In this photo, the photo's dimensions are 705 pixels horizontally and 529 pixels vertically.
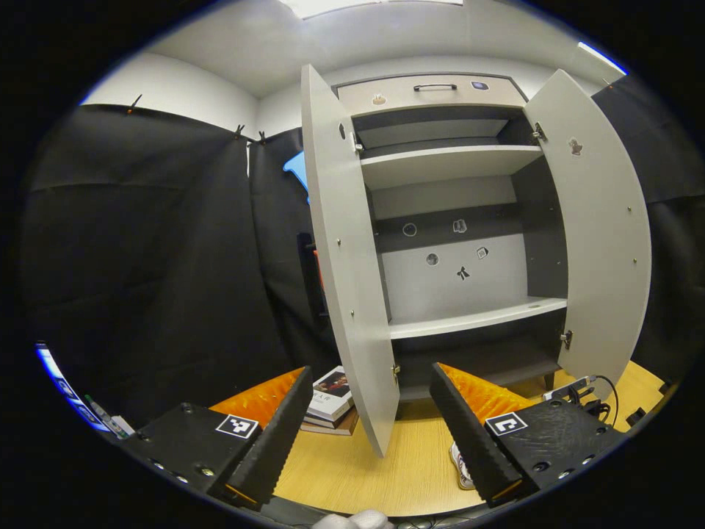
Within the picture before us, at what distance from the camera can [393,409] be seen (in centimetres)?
38.7

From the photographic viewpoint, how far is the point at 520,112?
0.359 metres

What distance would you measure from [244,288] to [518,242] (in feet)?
3.107

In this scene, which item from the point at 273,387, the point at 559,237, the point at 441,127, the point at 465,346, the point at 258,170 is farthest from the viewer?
the point at 258,170

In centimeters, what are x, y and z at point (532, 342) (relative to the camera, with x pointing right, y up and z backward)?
(52.7, -26.7, -51.1)

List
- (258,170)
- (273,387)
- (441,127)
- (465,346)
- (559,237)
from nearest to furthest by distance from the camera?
(273,387), (559,237), (441,127), (465,346), (258,170)

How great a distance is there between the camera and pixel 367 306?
32.4cm

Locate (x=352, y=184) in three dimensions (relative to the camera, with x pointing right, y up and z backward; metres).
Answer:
(-0.003, 0.138, -0.341)

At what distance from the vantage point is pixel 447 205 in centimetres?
62.1

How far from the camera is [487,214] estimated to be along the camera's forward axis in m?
0.596

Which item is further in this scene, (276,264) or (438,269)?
(276,264)

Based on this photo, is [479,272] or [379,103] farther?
[479,272]

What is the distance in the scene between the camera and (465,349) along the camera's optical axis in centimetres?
61.3

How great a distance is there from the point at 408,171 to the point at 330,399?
2.232ft

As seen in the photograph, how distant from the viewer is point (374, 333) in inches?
13.12

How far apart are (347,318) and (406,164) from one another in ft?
1.313

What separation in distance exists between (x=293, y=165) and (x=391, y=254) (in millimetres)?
527

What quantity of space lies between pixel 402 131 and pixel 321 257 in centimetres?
52.6

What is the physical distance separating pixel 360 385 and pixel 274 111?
137.7 centimetres

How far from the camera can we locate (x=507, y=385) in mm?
392

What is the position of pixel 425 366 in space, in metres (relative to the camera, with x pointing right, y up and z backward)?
(0.200, -0.328, -0.583)

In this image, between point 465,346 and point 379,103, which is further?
point 465,346

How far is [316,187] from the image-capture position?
0.214 m
